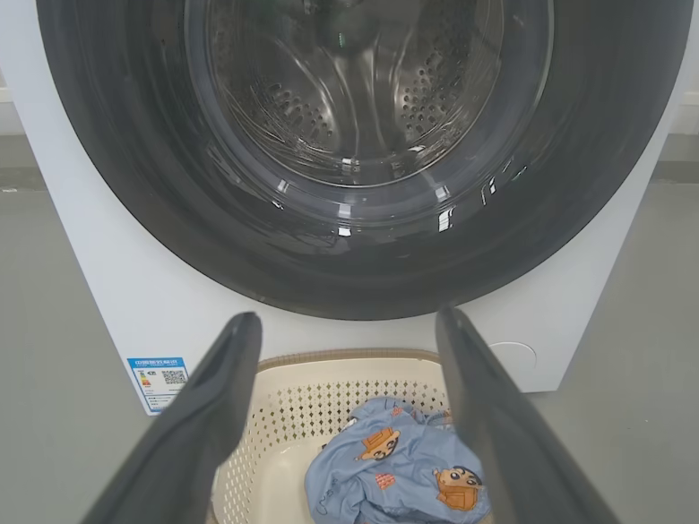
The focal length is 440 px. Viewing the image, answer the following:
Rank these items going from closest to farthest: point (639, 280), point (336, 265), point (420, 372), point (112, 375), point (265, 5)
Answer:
point (265, 5)
point (336, 265)
point (420, 372)
point (112, 375)
point (639, 280)

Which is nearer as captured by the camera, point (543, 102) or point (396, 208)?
point (543, 102)

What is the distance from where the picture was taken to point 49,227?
3.233 feet

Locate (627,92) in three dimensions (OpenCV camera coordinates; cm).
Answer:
(21.8, -13.2, 33.1)

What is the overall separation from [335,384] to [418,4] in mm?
422

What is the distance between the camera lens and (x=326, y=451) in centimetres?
49.7

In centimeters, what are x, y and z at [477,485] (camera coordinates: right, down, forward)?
(11.6, 20.3, 40.6)

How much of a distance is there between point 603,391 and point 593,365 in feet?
0.177

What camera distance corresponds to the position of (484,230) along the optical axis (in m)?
0.416

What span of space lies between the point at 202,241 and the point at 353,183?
0.517 ft

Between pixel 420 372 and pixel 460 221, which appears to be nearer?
pixel 460 221

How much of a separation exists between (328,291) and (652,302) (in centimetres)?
70.2

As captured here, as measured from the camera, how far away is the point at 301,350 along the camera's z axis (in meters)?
0.541

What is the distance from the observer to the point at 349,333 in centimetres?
53.0

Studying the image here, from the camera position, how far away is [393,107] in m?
0.417

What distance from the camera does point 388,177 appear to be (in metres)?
0.451

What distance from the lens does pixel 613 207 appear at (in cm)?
44.6

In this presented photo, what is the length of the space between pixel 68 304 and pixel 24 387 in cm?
17.9

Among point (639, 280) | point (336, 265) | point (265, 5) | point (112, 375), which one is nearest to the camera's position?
point (265, 5)

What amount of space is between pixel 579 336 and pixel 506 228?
0.796 ft

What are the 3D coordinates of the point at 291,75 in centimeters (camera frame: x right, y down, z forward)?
(-5.2, -16.8, 39.4)

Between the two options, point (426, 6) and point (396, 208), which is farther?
point (396, 208)

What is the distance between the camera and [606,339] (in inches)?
29.04
